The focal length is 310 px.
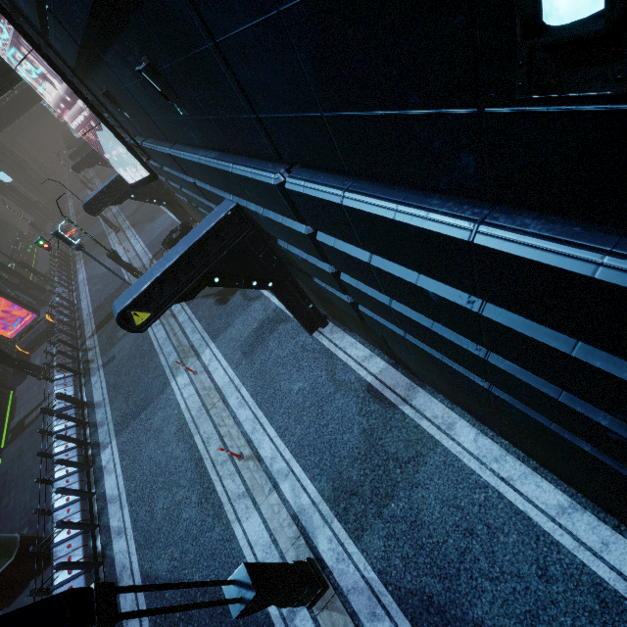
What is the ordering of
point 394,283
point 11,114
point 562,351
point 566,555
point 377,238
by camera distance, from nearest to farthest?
point 562,351 < point 377,238 < point 394,283 < point 566,555 < point 11,114

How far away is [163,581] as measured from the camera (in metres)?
7.94

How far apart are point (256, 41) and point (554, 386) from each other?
4.23 meters

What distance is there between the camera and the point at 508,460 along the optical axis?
20.3 feet

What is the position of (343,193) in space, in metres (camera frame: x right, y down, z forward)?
(0.31, -1.26, 3.29)

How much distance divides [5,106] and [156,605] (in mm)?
55625

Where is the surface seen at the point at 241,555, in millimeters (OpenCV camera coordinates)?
(-1707, 5749, 7434)

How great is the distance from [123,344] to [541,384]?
17.2 meters

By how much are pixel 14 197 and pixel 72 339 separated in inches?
1671

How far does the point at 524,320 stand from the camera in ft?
8.72

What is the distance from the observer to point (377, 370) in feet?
28.1

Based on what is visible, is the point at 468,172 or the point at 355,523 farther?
the point at 355,523

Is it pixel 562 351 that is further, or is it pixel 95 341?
pixel 95 341

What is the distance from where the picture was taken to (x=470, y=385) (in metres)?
4.69

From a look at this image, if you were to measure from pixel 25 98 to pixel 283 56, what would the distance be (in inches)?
2217

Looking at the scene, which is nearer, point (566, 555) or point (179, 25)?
point (179, 25)

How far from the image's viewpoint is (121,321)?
654cm

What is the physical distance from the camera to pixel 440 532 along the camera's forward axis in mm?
6035

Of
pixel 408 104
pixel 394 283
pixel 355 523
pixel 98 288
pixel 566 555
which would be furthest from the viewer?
pixel 98 288

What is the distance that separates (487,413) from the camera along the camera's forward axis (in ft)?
19.4

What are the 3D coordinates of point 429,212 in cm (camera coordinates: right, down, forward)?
(94, -82, 253)

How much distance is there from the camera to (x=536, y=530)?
546 cm

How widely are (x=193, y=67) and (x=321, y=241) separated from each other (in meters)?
2.72
